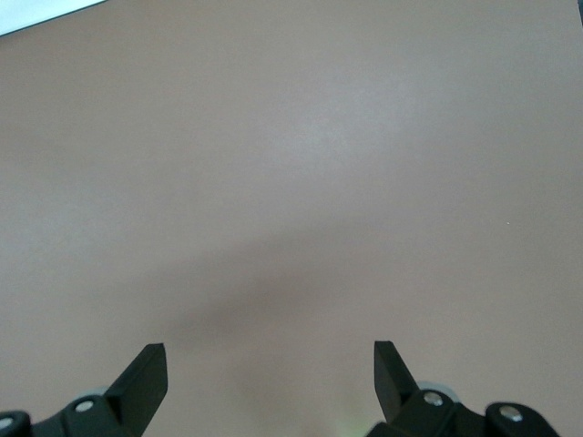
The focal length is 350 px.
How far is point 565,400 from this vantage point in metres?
0.668

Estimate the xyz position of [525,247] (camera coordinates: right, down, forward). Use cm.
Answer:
(42.3, 5.0, 63.9)

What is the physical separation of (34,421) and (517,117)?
109.6 centimetres

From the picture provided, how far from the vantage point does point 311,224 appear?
2.132ft

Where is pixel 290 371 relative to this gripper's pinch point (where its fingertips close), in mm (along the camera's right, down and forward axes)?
(4, 236, 518)

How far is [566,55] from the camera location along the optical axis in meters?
0.598

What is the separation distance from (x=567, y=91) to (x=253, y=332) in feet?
2.326

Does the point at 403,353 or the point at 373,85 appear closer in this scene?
the point at 373,85

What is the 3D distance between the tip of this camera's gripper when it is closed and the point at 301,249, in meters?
0.493

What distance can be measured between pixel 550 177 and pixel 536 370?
1.204ft

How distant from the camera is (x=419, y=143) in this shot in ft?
2.050

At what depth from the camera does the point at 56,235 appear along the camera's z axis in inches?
26.34

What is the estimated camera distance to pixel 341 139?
0.629 meters

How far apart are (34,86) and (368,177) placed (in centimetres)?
63.1

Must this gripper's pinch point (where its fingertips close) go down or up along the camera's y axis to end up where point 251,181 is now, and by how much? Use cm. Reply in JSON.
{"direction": "up", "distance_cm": 13.0}

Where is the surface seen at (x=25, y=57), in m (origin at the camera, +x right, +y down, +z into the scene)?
(-0.484, -0.294, 0.632)

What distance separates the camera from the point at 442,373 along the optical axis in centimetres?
67.2

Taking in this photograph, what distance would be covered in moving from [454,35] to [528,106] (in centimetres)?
17.9

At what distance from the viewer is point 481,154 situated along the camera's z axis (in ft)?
2.044

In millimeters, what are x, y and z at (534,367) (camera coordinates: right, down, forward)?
(457, 281, 664)

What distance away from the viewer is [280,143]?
63.4 cm

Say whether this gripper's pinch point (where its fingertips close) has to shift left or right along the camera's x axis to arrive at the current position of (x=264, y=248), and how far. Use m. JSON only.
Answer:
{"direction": "left", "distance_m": 0.044}

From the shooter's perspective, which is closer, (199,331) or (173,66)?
(173,66)

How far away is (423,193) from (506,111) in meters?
0.200
